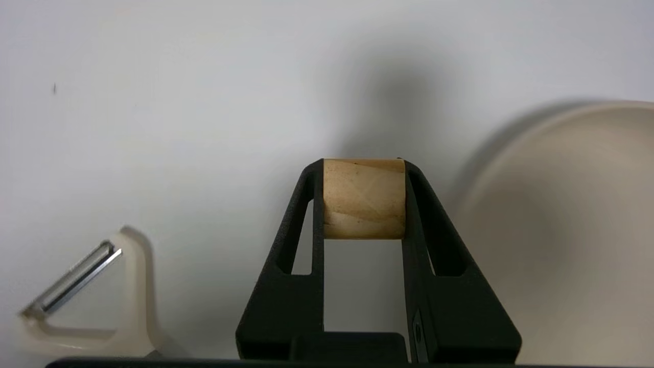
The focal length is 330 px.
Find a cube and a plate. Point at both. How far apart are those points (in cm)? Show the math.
Cube: pixel (364, 198), depth: about 11.8 cm
Plate: pixel (571, 225), depth: about 21.1 cm
Difference across the image: about 14.4 cm
Depth difference = 21.1 - 11.8 = 9.3 cm
Distance = sqrt(difference across the image^2 + depth difference^2) = sqrt(14.4^2 + 9.3^2) = 17.1 cm
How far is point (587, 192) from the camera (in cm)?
21.3
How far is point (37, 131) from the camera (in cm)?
17.7
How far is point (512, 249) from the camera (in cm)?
19.8
